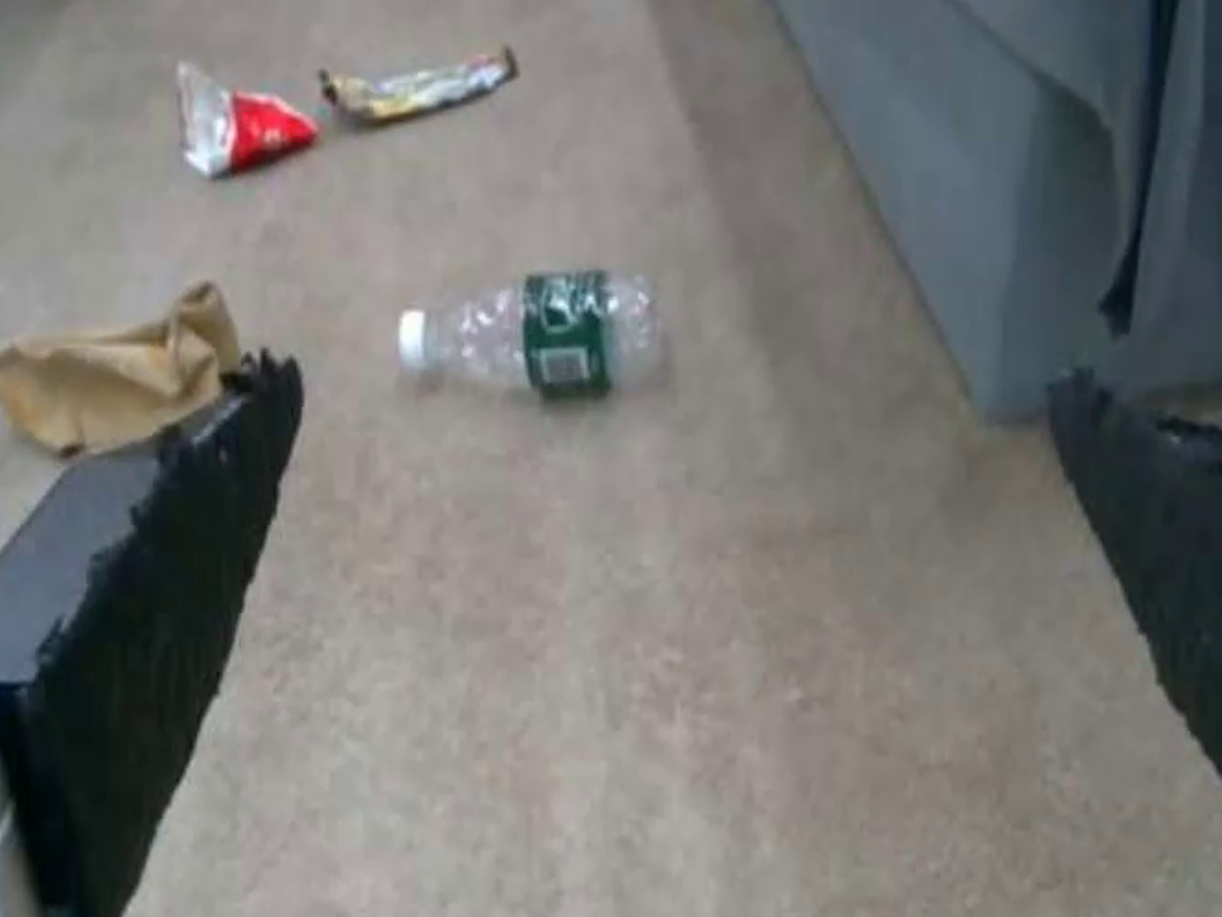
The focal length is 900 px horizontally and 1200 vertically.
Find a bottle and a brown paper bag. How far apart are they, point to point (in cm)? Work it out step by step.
Bottle: pixel (560, 334), depth ≈ 58.1 cm
Brown paper bag: pixel (89, 389), depth ≈ 63.7 cm
Difference in the image plane ≈ 33.9 cm
Depth difference = 63.7 − 58.1 = 5.6 cm
Distance = √(difference in the image plane² + depth difference²) = √(33.9² + 5.6²) = 34.4 cm
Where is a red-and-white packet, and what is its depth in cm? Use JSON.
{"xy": [236, 131], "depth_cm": 86.6}
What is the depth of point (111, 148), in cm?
96.3
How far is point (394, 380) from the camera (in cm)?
65.2
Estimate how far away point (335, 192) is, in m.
0.834
